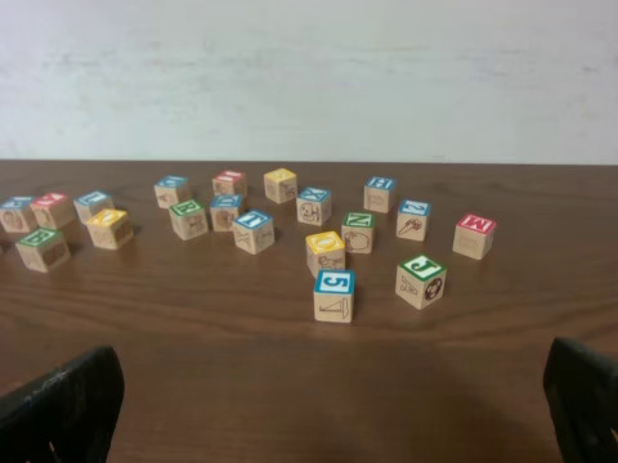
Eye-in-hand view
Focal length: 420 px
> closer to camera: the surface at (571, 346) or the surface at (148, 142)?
the surface at (571, 346)
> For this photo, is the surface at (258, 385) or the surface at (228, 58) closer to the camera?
the surface at (258, 385)
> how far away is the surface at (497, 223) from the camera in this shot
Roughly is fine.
458 mm
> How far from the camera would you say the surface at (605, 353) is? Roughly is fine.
299 mm
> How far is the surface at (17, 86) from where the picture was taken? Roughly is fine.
615 mm
